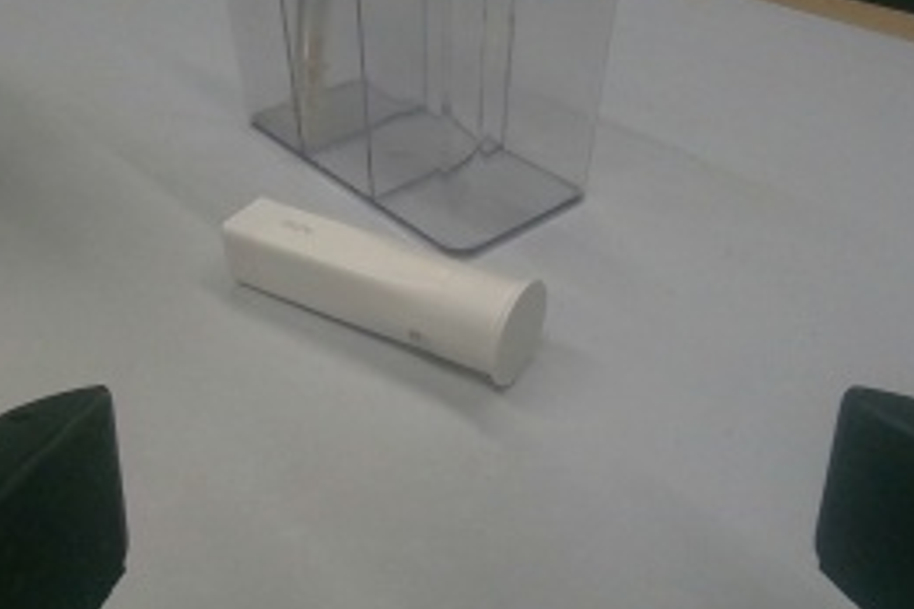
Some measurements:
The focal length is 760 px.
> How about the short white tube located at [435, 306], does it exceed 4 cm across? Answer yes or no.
No
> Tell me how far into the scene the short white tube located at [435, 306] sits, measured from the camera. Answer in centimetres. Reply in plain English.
From where the picture was taken, the short white tube located at [435, 306] is about 18.0 cm away.
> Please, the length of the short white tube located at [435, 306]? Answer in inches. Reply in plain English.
The true length of the short white tube located at [435, 306], not its pixel size, is 3.5 in.
